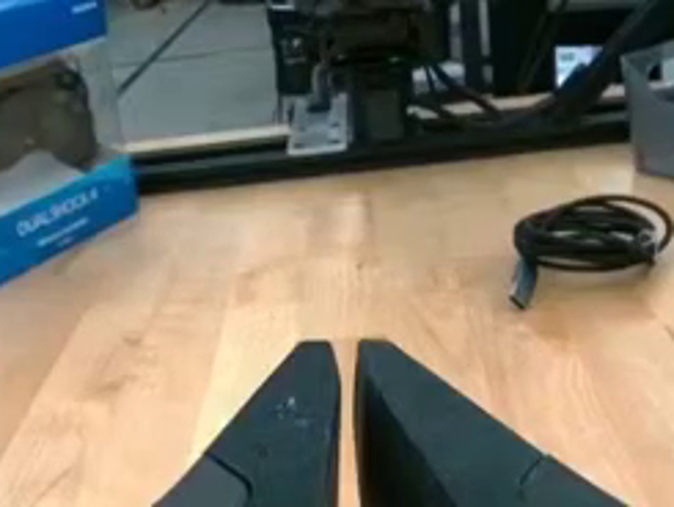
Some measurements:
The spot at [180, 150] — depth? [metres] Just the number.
0.818
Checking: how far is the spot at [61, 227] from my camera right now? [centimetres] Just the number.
65.7
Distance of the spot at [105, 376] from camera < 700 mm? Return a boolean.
true
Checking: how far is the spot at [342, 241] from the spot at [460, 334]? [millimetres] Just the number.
157
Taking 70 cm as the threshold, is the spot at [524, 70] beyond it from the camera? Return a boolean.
true
